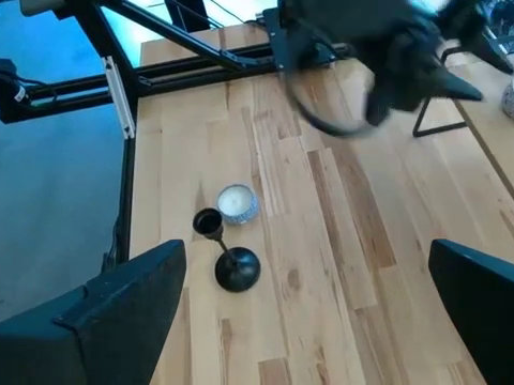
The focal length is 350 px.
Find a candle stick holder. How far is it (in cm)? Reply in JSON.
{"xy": [238, 265], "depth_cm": 51.1}
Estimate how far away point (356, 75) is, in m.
0.727
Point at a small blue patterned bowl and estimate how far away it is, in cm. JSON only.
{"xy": [238, 199], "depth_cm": 56.5}
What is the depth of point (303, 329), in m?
0.481
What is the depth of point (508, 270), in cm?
8.1
